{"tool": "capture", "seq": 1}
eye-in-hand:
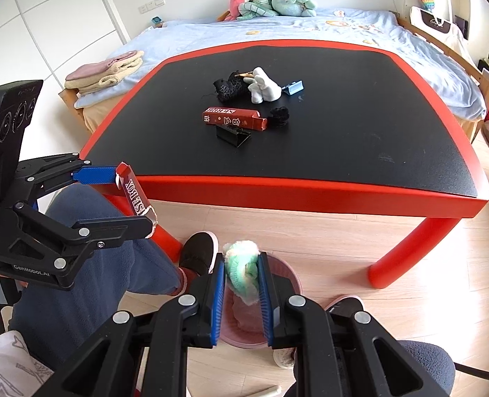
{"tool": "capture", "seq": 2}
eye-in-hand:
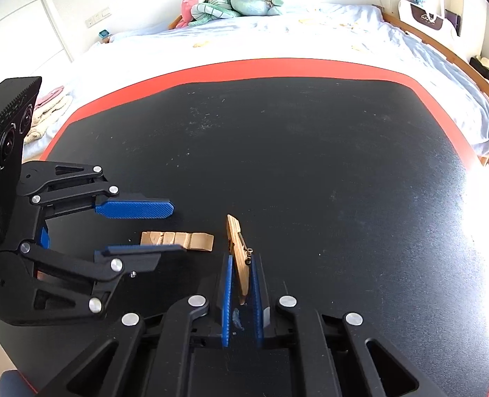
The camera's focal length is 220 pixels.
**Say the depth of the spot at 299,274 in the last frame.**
126 millimeters

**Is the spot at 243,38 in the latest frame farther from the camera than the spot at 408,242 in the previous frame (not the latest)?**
Yep

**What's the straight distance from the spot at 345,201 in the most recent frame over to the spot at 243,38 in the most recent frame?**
686 millimeters

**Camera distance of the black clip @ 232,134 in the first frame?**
246 millimeters

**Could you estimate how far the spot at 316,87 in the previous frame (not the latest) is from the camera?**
303 millimeters

